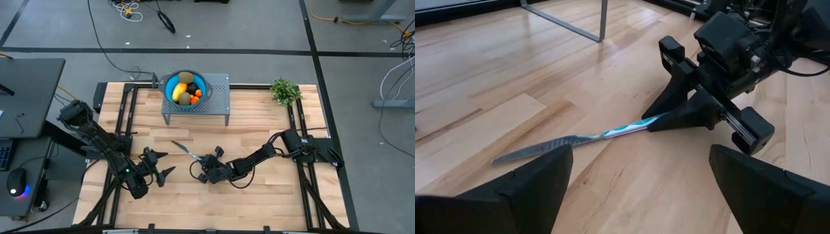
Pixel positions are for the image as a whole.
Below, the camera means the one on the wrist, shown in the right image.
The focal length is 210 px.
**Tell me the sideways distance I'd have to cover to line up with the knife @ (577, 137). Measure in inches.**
That's 2.5 in left.

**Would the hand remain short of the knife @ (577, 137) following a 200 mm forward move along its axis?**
no

